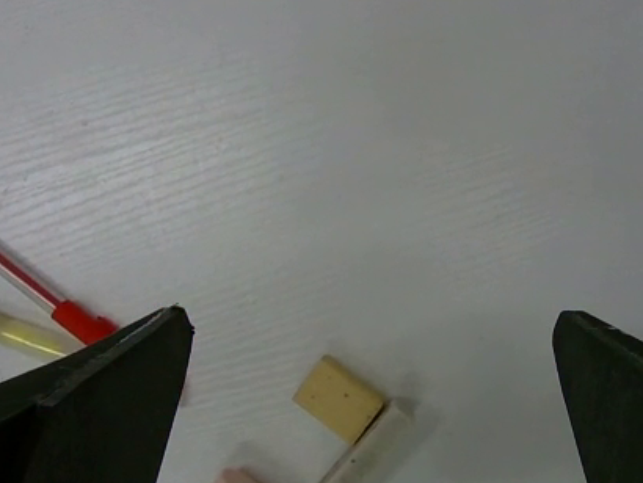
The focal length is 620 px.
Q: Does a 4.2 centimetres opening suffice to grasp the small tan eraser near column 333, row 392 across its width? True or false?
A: true
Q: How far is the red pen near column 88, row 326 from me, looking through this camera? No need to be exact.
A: Around 26 centimetres.
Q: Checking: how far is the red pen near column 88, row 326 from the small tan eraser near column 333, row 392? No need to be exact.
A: Around 11 centimetres, point to point.
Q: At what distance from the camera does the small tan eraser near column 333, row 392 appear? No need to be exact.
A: Estimated at 25 centimetres.
